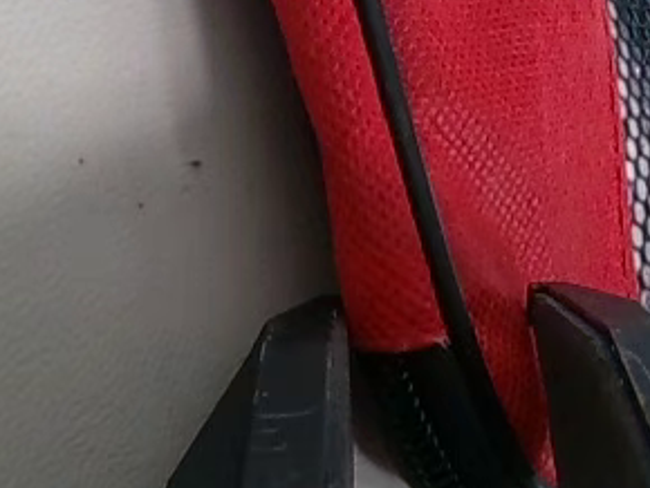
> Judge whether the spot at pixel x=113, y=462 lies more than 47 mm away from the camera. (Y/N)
Y.
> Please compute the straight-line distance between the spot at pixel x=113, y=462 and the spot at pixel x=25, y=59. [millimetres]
Straight line: 40 mm.
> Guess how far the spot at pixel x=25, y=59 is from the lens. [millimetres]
Somewhere near 86 mm.
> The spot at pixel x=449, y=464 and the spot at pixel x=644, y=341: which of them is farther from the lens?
Looks like the spot at pixel x=449, y=464.
